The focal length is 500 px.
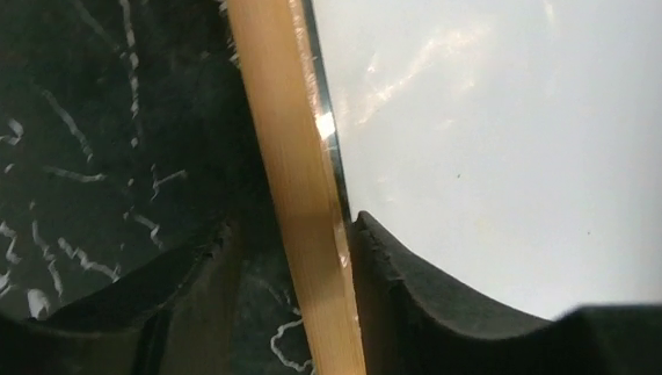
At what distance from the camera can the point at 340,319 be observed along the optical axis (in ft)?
0.55

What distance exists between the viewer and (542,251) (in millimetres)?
190

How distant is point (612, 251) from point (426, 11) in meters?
0.12

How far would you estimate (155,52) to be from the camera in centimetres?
13.5

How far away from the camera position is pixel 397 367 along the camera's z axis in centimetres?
7.9

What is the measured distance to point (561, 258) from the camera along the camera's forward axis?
194 millimetres

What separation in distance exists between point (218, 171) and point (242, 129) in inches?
0.60

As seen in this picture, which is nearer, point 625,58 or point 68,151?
point 68,151

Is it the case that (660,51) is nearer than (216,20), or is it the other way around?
(216,20)

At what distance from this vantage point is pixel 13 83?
0.13 metres

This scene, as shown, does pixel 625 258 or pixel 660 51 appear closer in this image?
pixel 660 51

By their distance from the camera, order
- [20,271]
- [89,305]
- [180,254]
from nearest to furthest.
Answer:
[89,305], [180,254], [20,271]

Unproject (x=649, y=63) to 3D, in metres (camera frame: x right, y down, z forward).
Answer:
(0.105, -0.041, 0.168)

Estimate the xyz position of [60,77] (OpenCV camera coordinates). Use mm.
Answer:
(-75, -30, 132)

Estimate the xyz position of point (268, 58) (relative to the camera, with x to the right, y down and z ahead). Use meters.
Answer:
(-0.017, -0.035, 0.132)

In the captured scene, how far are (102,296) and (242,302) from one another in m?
0.09

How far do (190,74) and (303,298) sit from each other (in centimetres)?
7.8

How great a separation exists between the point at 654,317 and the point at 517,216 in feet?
0.50

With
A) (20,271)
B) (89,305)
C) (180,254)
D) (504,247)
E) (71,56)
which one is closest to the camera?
(89,305)

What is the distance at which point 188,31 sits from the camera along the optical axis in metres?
0.13

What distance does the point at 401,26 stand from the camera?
0.15m

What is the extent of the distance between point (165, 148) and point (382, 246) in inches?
2.91

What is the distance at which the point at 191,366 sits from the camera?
8.4cm
